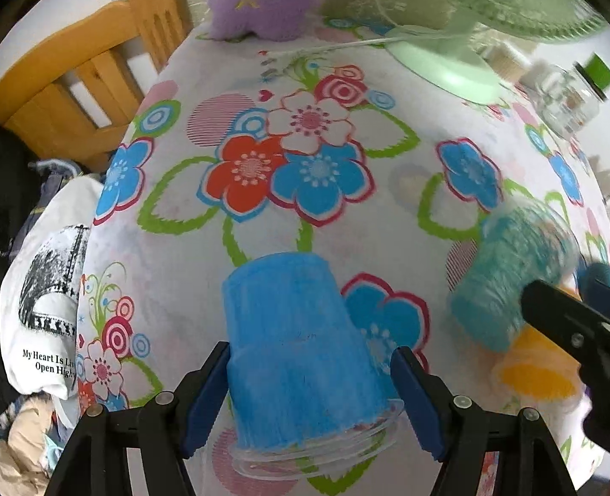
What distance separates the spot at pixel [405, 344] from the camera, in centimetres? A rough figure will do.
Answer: About 15 centimetres.
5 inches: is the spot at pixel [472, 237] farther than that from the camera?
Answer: Yes.
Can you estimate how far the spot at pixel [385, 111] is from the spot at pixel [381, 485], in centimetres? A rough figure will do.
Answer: About 30 centimetres.
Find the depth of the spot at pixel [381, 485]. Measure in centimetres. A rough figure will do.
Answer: About 12 centimetres.
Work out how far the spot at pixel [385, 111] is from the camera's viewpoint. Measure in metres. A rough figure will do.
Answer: About 0.21 metres.
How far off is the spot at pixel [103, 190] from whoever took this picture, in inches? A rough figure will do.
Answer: About 7 inches.
